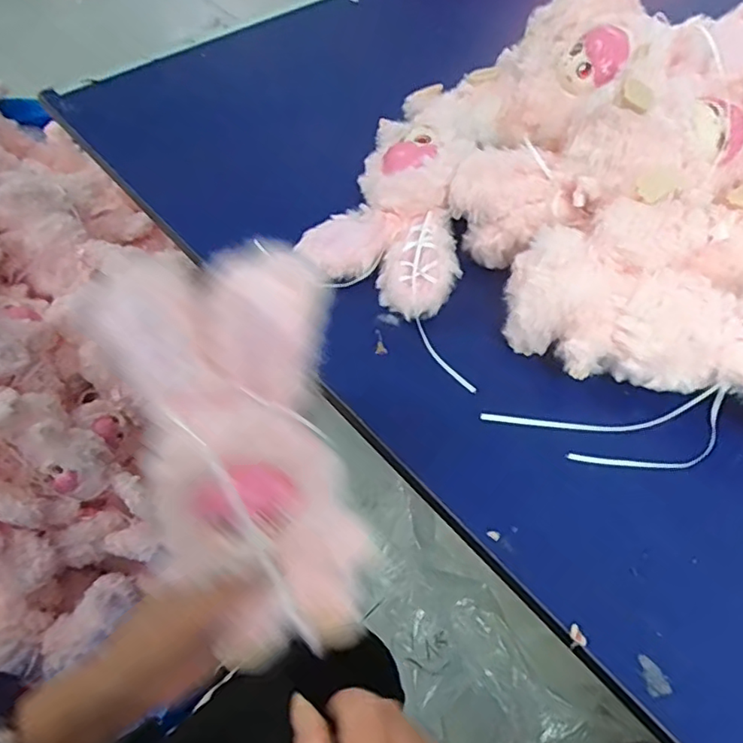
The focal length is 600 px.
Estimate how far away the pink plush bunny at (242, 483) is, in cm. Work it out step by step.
Edge pixels: (155, 256), (261, 668)
Real span ≈ 23.0 cm
Span in the image = √((261 - 155)² + (668 - 256)²) = 425 px
Depth = focal length × real span / span in the image = 600 × 23.0 / 425 = 32.5 cm
